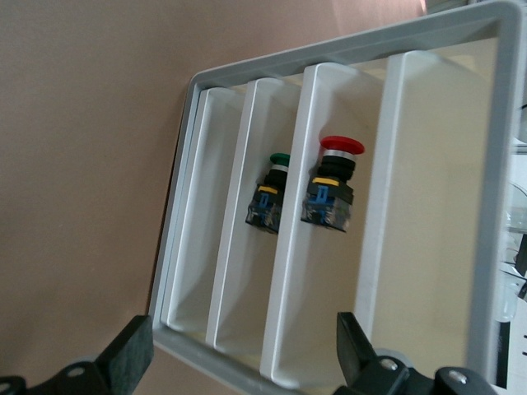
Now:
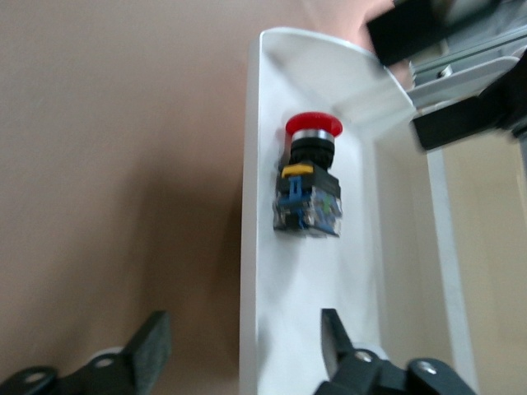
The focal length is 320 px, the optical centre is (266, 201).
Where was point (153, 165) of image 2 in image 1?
[40, 70]
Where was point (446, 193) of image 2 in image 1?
[390, 166]
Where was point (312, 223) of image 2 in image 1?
moved
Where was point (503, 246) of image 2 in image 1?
[460, 234]
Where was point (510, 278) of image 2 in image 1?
[458, 267]
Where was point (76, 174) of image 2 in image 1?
out of view
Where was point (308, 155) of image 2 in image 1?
moved
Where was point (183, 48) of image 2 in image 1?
out of view
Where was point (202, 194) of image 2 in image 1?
[115, 120]
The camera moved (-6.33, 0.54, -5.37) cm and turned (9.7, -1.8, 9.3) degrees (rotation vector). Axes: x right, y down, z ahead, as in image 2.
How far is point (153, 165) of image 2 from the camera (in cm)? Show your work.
Same point in image 1: (40, 70)
Lens distortion: small
Without the rotation = (40, 70) rotated by (-9.7, 1.8, -9.3) degrees = (51, 166)
Parallax in x = 51 − 153 = -102 px
Pixels from centre = 51 − 266 = -215 px
Depth = (focal length × move right − pixels from centre × move ahead) ÷ parallax = (320 × (-6.33) − (-215) × (-5.37)) ÷ (-102) = (-2025.6 − 1154.55) ÷ (-102) = -3180.15 ÷ (-102) = 31.2 cm
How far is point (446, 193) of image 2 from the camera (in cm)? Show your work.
Same point in image 1: (390, 166)
Lens distortion: small
Without the rotation = (390, 166) rotated by (-9.7, 1.8, -9.3) degrees = (397, 200)
Parallax in x = 397 − 446 = -49 px
Pixels from centre = 397 − 266 = 131 px
Depth = (focal length × move right − pixels from centre × move ahead) ÷ parallax = (320 × (-6.33) − 131 × (-5.37)) ÷ (-49) = (-2025.6 − (-703.47)) ÷ (-49) = -1322.13 ÷ (-49) = 27.0 cm
